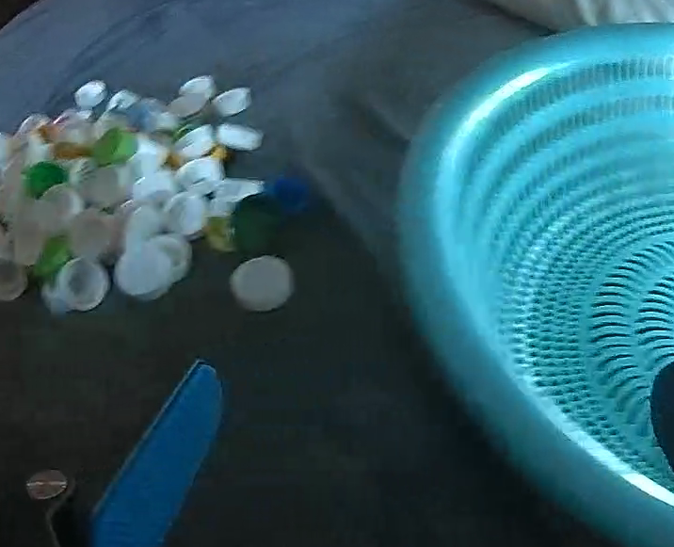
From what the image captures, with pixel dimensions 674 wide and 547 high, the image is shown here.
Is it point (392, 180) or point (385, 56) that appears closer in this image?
point (392, 180)

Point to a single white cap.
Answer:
(262, 282)

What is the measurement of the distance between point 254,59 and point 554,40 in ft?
1.12

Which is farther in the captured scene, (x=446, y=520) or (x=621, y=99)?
(x=621, y=99)

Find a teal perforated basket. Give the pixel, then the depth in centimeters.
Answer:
(632,118), 34.1 centimeters

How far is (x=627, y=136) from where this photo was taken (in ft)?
1.13

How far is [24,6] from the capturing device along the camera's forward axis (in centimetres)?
134.2

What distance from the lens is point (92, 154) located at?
1.295 ft

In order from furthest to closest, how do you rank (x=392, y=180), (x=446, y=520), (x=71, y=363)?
(x=392, y=180)
(x=71, y=363)
(x=446, y=520)

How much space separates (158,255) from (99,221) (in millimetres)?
46

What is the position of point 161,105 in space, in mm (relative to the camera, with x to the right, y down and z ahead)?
(-169, -151, 515)

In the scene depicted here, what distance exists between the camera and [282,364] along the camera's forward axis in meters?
0.31

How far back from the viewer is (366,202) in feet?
1.29

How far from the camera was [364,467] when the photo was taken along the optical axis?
26.4 cm

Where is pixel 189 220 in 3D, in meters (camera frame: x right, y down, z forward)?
(-0.098, -0.033, 0.375)

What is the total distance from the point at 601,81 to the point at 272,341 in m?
0.26

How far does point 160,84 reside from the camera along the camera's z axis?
56.0 centimetres

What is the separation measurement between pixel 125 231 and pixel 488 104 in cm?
23.0

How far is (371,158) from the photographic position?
0.43m
